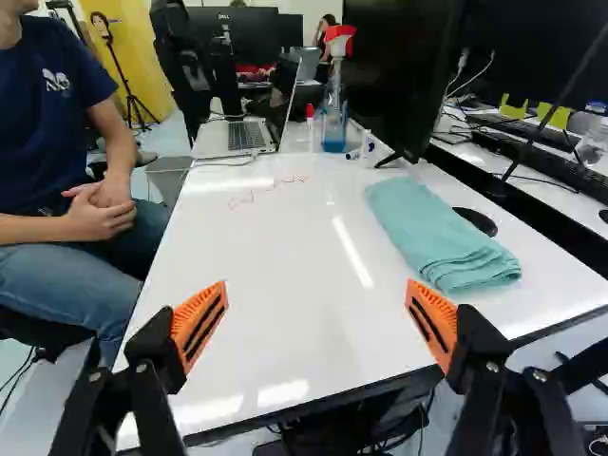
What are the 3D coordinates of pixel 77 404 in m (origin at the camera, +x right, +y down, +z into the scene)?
(-0.096, 0.069, 0.089)

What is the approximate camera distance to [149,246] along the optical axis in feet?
2.25

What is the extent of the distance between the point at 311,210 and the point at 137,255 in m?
0.60

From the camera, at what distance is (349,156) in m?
0.59

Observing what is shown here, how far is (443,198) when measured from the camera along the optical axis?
45.4 cm

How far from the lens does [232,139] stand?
0.68 m

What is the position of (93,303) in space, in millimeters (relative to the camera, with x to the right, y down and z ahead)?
(-469, 144, 477)

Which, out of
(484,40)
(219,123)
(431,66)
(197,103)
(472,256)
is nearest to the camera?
(472,256)

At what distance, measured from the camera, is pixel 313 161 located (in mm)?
596

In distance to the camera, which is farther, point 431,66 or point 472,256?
point 431,66

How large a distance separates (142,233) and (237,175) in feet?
1.27

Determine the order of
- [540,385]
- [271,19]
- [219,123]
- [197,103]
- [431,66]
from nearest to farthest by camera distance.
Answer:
[540,385] < [431,66] < [219,123] < [197,103] < [271,19]

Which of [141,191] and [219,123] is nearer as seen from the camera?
[219,123]

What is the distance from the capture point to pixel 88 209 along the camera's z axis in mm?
555

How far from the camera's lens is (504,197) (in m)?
0.48

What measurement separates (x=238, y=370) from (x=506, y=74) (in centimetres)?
85.7

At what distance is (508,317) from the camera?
0.829ft

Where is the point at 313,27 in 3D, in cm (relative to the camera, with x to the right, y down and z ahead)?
(-0.3, -368.0, 395.4)

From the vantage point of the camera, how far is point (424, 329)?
0.15m

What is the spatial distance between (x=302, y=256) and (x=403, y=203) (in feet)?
0.67

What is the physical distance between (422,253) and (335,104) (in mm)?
454

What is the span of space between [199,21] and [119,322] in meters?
1.88

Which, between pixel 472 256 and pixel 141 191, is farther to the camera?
pixel 141 191
